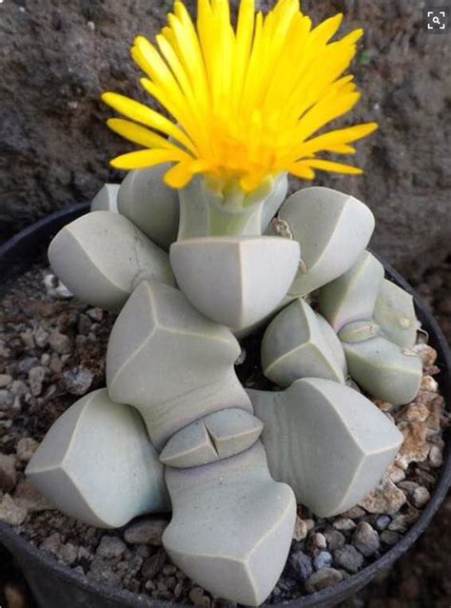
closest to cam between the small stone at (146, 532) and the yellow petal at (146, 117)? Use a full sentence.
In the depth comparison of the small stone at (146, 532) and the yellow petal at (146, 117), the closer one is the yellow petal.
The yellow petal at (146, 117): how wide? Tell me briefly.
For the yellow petal at (146, 117), the width is 0.003 m.
